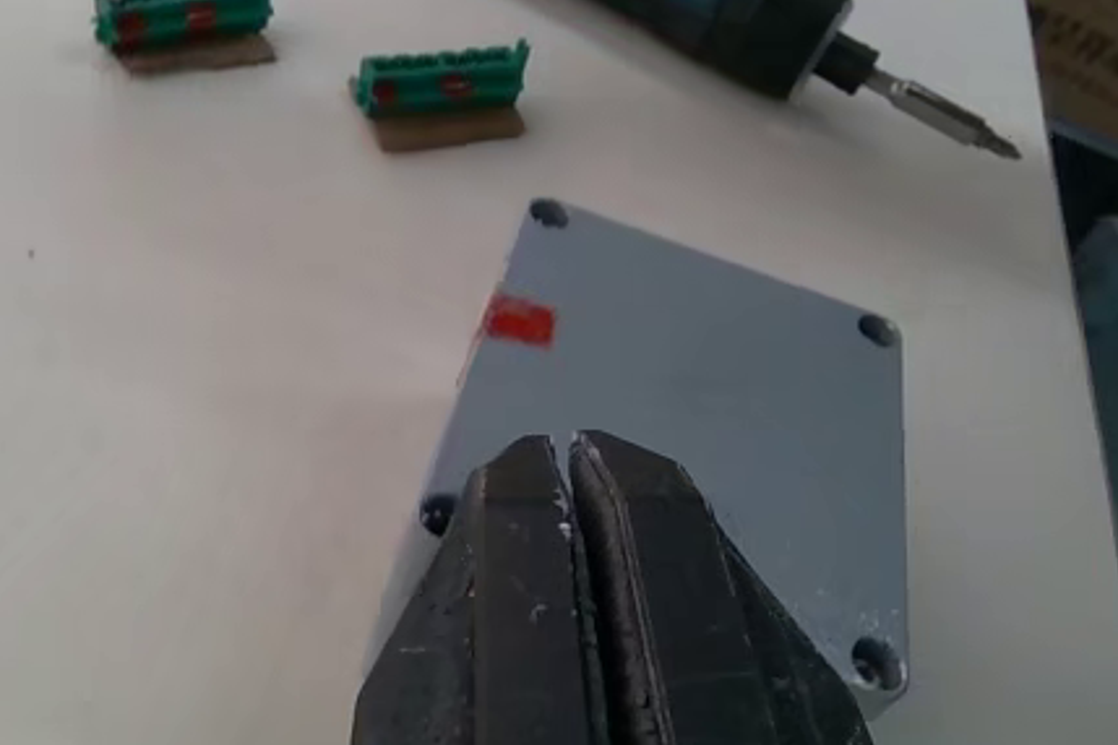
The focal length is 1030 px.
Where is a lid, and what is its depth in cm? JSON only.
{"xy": [699, 431], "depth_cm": 15.9}
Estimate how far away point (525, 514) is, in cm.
7.7
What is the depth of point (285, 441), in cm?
21.0
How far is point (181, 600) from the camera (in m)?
0.185
